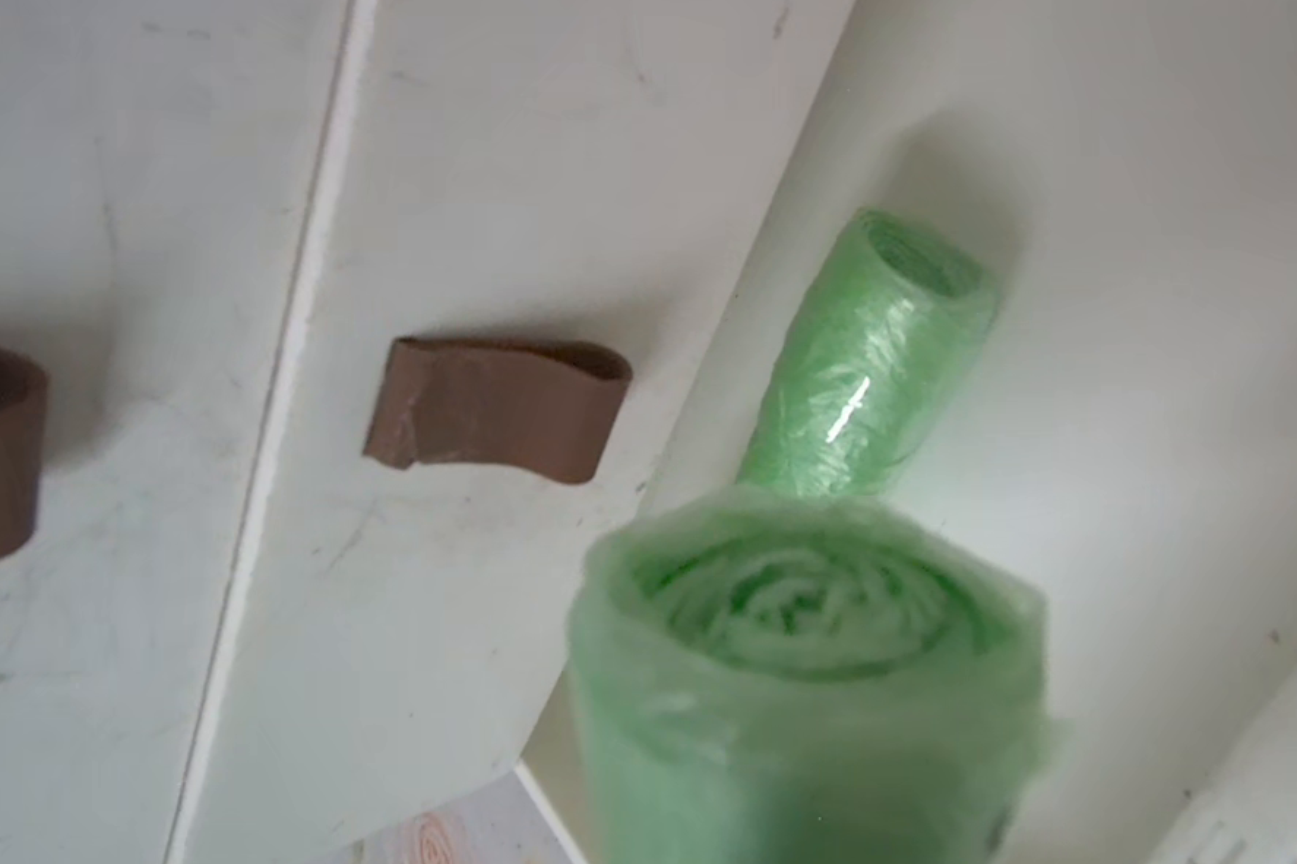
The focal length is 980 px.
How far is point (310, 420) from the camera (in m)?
0.137
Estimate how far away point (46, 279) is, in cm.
10.4
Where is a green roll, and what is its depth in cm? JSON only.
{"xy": [891, 322], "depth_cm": 19.2}
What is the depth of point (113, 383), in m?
0.117
